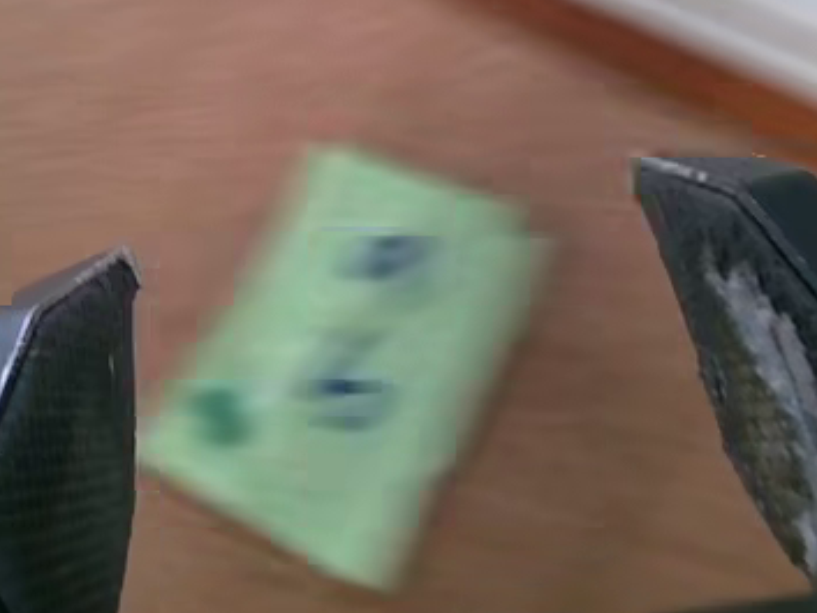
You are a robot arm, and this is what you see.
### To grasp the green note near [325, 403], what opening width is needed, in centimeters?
roughly 5.2 cm

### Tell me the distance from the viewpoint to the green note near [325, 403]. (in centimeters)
17.5 cm.

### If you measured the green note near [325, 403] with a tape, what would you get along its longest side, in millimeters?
About 82 mm.

